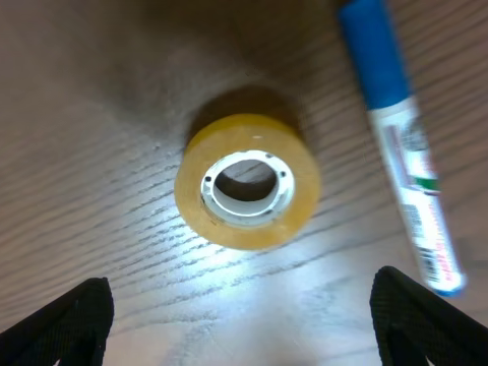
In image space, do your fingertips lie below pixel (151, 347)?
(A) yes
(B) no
B

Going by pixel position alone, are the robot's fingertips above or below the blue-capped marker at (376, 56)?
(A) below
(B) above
A

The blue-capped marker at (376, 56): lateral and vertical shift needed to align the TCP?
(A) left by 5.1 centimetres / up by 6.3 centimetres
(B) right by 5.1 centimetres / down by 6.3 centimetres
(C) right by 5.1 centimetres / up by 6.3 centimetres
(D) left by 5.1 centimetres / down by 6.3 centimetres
C

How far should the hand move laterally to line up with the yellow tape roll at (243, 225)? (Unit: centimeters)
right by 0.6 centimetres

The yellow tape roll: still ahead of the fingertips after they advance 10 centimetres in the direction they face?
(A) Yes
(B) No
B

